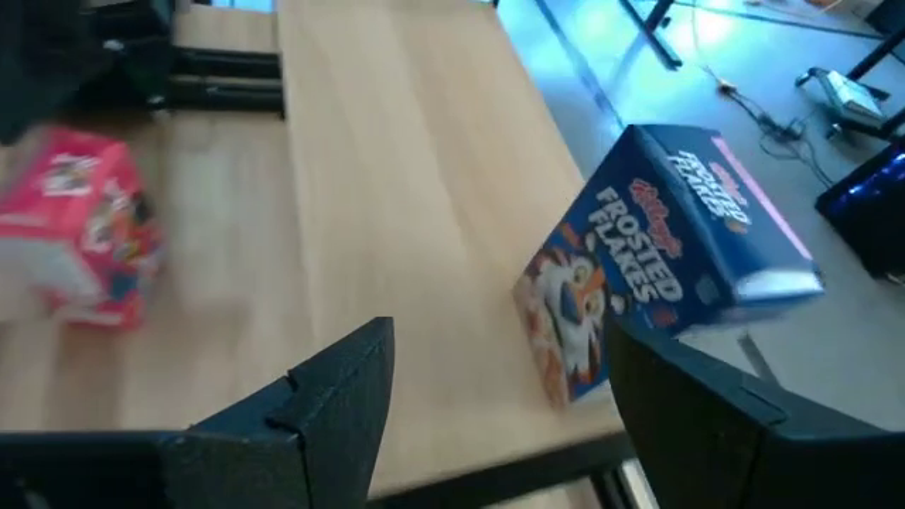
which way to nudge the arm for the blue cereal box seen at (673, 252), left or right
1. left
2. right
2

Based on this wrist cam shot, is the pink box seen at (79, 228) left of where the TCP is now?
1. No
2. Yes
2

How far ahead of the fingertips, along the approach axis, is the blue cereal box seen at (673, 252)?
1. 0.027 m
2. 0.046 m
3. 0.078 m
2

